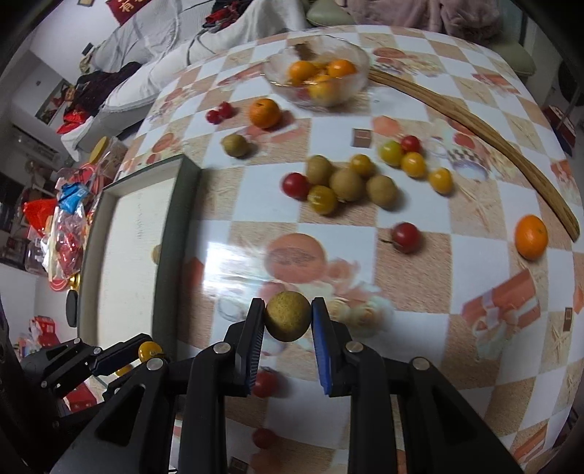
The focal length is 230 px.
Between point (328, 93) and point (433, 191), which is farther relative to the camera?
point (328, 93)

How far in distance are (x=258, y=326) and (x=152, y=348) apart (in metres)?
0.10

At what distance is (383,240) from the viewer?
0.531 ft

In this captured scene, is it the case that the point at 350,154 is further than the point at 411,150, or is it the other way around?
the point at 350,154

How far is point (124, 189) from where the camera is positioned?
0.28 metres

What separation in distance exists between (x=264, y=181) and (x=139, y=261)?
0.591 ft

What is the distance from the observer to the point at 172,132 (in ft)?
0.98

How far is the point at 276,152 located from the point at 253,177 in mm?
36

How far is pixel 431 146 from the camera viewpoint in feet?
0.55

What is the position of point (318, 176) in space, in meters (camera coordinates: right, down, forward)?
(0.026, -0.059, 0.174)

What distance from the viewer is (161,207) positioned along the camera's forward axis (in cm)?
24.6

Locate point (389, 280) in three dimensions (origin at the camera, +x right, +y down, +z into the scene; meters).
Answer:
(0.077, 0.024, 0.154)

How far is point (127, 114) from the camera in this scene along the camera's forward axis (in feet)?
3.72

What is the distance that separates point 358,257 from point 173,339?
19.0cm

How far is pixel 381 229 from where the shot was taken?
0.542 ft

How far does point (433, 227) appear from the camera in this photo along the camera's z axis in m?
0.15
